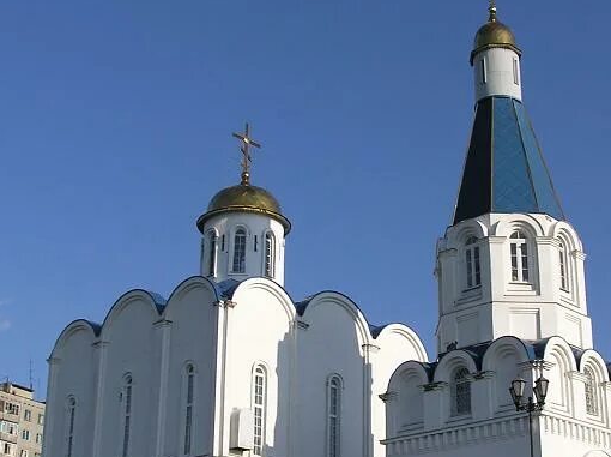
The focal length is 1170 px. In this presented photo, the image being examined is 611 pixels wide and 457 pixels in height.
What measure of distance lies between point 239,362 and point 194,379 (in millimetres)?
1077

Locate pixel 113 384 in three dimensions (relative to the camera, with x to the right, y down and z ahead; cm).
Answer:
(-461, 374, 2830)

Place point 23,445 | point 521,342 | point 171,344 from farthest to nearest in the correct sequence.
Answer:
point 23,445, point 171,344, point 521,342

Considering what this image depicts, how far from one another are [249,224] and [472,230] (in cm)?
710

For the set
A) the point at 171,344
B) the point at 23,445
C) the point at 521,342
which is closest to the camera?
the point at 521,342

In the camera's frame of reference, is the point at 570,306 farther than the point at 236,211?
No

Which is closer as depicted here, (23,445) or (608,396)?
(608,396)

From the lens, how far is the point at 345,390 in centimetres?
2815

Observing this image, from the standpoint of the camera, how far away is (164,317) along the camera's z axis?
90.2ft

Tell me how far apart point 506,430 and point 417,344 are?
8265 mm

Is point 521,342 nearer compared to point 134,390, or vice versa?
point 521,342

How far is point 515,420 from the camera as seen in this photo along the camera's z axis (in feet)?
72.8

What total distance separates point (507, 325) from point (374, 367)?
5.92 metres

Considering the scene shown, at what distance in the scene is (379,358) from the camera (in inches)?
1155

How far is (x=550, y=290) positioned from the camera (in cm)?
2417

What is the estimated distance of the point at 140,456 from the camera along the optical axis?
26.8 m

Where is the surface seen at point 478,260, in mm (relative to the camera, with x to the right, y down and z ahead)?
(3686, 689, 24827)

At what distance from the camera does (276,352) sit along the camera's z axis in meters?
27.1

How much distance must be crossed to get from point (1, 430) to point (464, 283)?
117 feet

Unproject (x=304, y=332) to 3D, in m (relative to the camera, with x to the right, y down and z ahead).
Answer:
(-0.01, 2.48, 27.87)

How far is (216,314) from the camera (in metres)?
26.3

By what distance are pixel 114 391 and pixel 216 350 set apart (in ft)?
12.1

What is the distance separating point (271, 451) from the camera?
1019 inches
